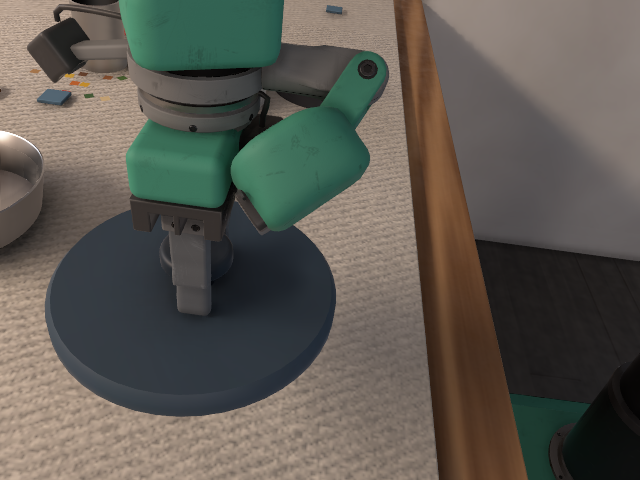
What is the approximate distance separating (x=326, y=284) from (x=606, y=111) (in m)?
1.510

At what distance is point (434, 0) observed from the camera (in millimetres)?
1431

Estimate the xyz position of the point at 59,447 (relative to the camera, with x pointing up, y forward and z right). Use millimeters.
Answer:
(-156, 413, -196)

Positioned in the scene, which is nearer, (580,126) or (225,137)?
(225,137)

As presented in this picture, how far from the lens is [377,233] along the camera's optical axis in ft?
2.136

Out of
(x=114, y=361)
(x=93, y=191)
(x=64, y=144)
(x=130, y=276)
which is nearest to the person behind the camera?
(x=114, y=361)

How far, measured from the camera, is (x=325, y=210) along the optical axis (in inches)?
26.53

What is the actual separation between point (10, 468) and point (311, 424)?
22.4 cm

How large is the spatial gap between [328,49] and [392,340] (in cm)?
32.6

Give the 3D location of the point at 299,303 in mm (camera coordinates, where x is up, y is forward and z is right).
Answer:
(-43, 376, -14)

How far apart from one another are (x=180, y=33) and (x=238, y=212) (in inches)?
8.61

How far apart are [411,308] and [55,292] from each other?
339 mm

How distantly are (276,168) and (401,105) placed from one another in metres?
0.714

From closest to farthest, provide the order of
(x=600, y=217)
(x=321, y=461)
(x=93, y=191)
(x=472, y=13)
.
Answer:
(x=321, y=461) → (x=93, y=191) → (x=472, y=13) → (x=600, y=217)

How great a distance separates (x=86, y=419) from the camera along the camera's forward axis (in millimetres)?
433

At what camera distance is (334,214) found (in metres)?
0.670

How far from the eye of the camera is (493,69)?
1537 mm

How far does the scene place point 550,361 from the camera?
1.545m

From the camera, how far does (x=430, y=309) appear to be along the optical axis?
58.7 cm

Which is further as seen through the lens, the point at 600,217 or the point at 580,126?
the point at 600,217

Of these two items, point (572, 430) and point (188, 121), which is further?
point (572, 430)

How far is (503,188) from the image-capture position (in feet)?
5.859

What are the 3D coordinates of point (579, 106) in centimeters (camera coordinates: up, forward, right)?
(38.5, 158.8, 74.9)
